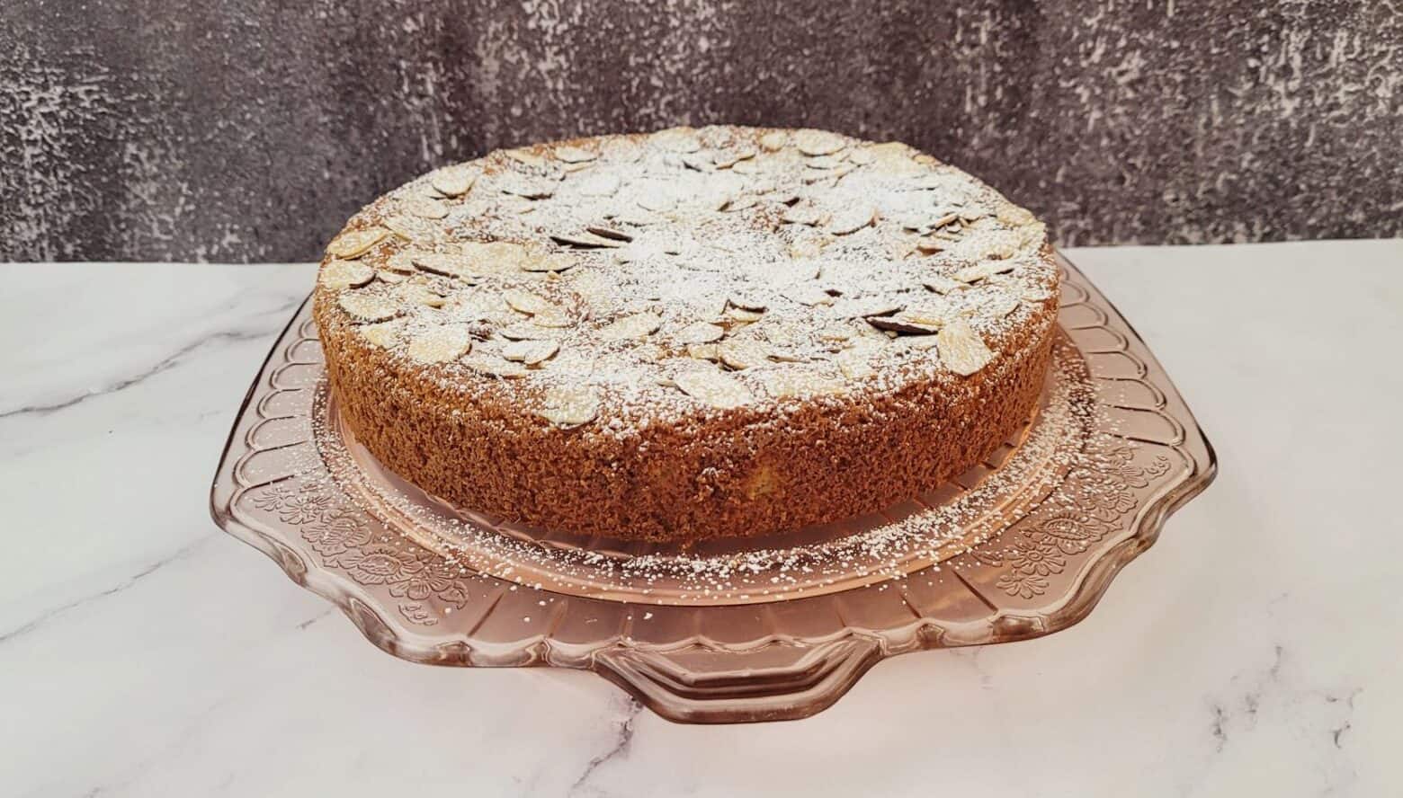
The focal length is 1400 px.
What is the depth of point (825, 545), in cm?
42.2
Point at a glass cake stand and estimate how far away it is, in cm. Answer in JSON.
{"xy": [729, 589], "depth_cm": 40.1}
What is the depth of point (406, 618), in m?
0.39
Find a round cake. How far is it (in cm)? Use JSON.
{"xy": [685, 328], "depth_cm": 45.4}
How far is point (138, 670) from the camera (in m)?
0.42
